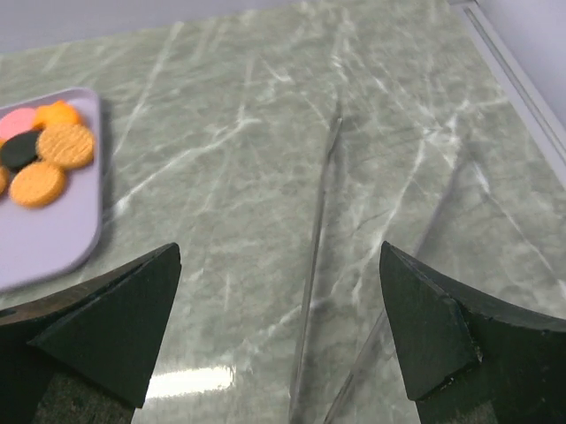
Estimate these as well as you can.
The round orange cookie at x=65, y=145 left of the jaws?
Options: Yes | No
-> Yes
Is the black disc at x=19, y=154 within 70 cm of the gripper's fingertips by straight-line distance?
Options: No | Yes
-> Yes
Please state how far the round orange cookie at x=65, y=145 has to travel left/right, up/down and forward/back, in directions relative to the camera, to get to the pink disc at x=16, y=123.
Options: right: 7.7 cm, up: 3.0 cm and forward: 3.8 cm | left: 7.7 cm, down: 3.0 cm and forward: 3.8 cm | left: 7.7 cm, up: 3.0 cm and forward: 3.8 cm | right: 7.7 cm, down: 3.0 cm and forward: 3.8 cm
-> left: 7.7 cm, up: 3.0 cm and forward: 3.8 cm
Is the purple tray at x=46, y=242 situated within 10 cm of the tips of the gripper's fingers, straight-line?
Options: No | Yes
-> No
